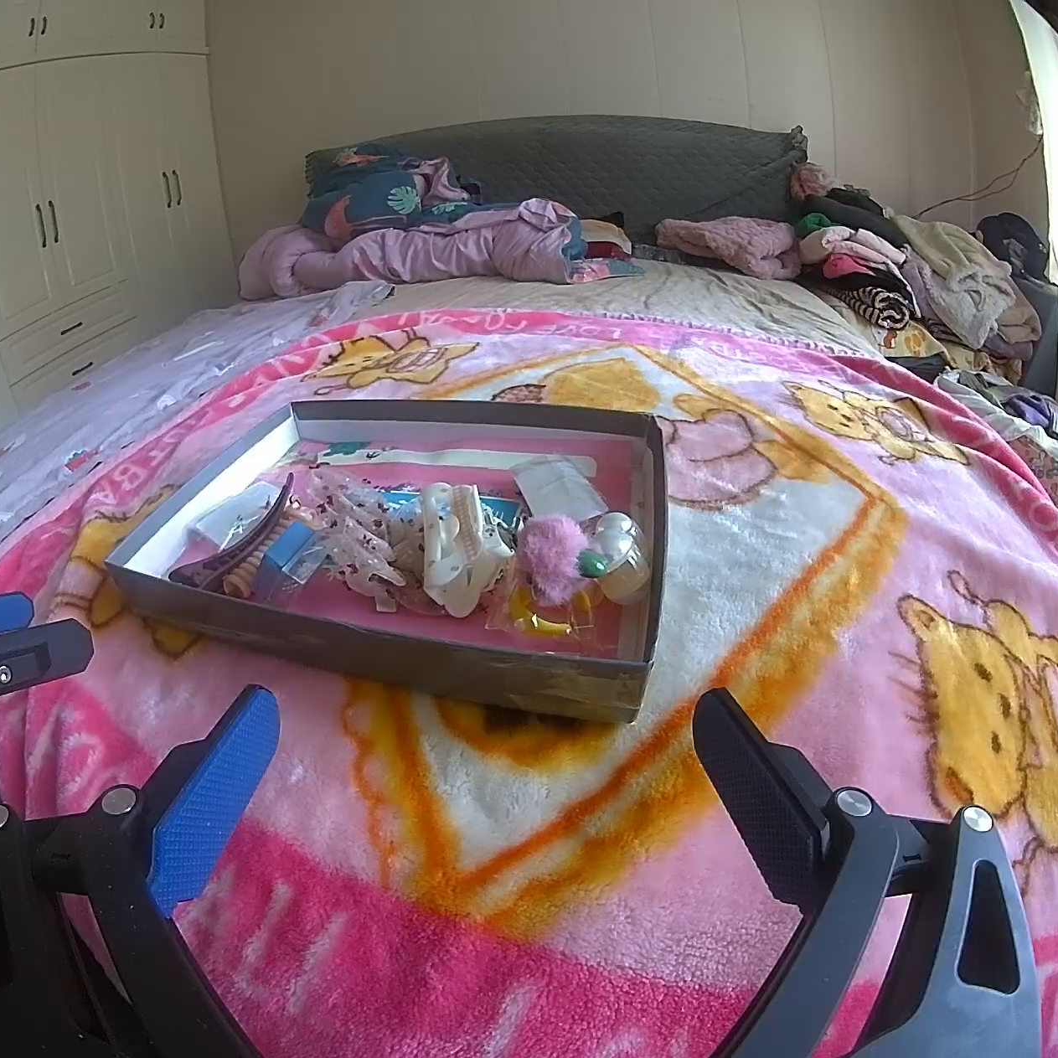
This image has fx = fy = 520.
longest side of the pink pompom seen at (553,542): 0.038 m
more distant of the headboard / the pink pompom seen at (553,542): the headboard
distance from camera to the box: 0.190 m
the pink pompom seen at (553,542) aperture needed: 0.026 m
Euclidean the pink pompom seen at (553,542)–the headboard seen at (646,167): 2.008 m
